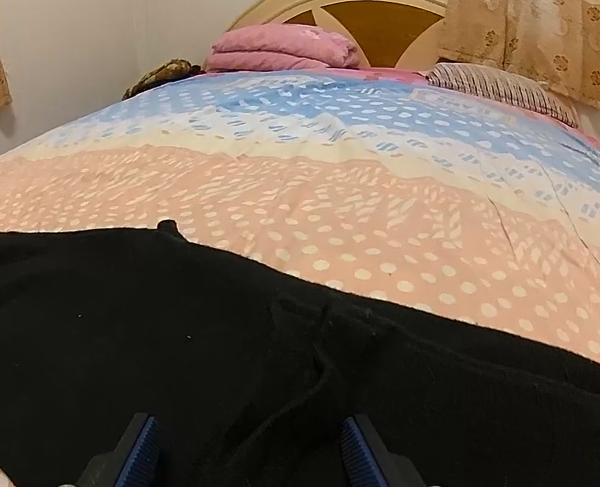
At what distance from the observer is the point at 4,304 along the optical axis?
0.181m

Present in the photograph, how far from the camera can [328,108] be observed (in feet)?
2.215

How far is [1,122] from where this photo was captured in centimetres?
124.7

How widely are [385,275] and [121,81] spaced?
222.2cm

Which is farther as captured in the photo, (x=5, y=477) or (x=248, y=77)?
(x=248, y=77)

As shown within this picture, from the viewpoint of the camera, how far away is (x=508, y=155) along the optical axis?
51.3cm

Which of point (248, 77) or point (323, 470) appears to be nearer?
point (323, 470)

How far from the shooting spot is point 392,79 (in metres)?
1.213

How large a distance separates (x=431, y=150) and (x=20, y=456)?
1.676ft

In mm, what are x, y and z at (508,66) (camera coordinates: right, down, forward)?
(925, -822, 1342)

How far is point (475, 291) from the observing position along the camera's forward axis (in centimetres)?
19.7

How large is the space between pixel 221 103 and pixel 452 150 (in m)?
0.469

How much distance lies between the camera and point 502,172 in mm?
432

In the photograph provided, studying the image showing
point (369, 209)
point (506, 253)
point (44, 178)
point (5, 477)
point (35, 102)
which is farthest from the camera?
point (35, 102)

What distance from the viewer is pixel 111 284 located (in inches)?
7.19

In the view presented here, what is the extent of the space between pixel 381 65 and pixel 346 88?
85.4 cm

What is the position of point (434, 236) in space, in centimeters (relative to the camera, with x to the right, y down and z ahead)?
(9.6, -0.8, 25.8)

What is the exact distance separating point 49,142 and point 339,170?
64.2cm

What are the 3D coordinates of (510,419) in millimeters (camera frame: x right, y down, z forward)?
(80, 58, 111)

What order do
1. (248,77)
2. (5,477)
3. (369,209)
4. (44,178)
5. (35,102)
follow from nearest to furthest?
(5,477)
(369,209)
(44,178)
(248,77)
(35,102)

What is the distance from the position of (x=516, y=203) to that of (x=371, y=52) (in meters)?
1.531

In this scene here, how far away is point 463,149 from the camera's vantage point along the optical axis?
19.81 inches

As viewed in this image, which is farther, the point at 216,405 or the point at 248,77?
the point at 248,77
